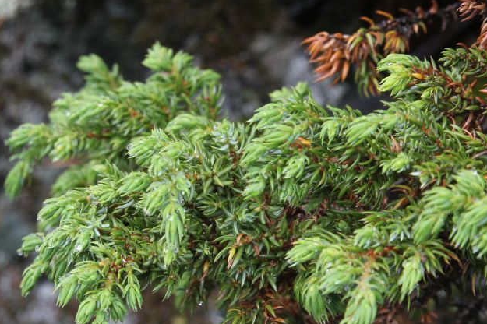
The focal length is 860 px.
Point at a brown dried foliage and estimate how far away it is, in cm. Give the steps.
Position in the image: (369, 45)
Endpoints: (315, 69), (454, 7)
Size in pixels = sqrt((454 - 315)^2 + (69 - 7)^2) = 152 px
Physical size: about 5.5 cm
Distance from the camera = focal length * physical size / size in pixels = 860 * 5.5 / 152 = 31.1 cm
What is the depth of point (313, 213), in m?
0.28
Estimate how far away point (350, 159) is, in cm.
26.9
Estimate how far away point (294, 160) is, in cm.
25.7
